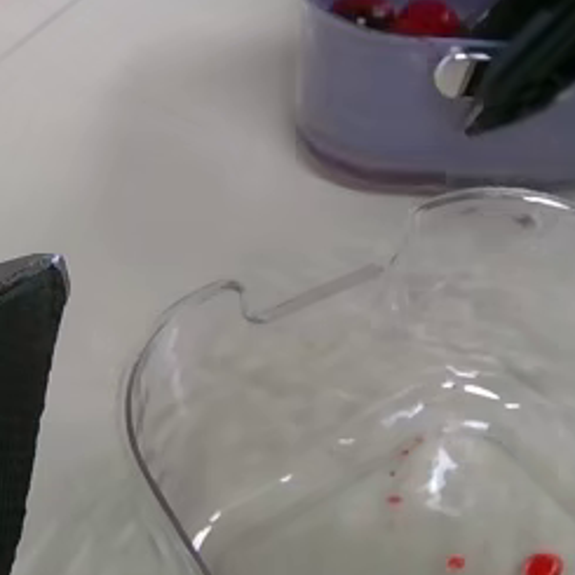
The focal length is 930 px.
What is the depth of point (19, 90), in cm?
41.2
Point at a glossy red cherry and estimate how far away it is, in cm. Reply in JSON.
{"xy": [428, 15], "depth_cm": 41.9}
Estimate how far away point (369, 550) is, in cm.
24.2
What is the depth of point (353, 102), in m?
0.354
